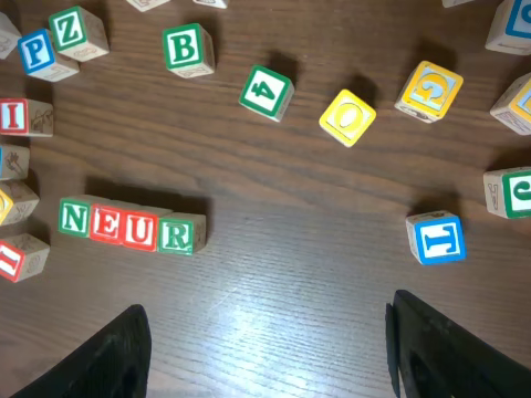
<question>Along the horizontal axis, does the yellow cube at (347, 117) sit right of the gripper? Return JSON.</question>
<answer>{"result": true}</answer>
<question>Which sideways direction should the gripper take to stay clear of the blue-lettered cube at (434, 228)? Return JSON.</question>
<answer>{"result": "left"}</answer>
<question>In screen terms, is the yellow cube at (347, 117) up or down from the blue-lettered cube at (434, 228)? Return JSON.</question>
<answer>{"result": "up"}</answer>
